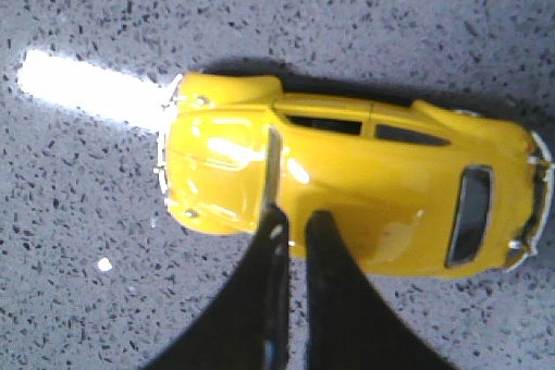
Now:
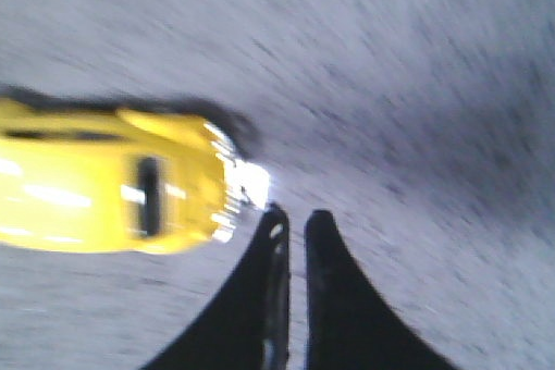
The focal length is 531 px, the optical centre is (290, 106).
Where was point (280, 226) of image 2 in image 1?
on the gripper
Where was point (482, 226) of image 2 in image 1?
out of view
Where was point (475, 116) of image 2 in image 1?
out of view
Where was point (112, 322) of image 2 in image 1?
hidden
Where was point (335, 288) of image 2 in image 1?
on the gripper
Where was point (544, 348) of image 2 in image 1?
out of view
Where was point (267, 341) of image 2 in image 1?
on the gripper
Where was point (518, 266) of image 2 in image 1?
out of view
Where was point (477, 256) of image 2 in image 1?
out of view
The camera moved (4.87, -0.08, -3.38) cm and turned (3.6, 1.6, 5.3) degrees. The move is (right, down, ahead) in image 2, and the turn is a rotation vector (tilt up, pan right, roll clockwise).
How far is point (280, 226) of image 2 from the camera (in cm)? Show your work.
Match in image 1: it moves with the camera, so can't triangulate
Estimated depth: about 10.8 cm
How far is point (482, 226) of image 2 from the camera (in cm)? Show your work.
Match in image 1: out of view, so can't triangulate
Estimated depth: about 19.0 cm
